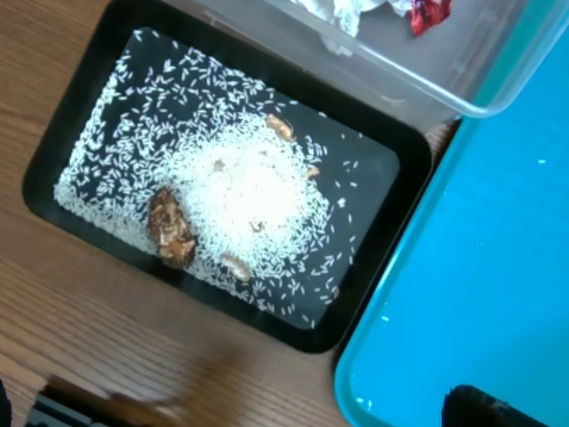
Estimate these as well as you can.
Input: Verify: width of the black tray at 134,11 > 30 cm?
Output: Nope
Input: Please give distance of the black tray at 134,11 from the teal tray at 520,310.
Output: 39 cm
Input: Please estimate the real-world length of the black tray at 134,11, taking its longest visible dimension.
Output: 28 cm
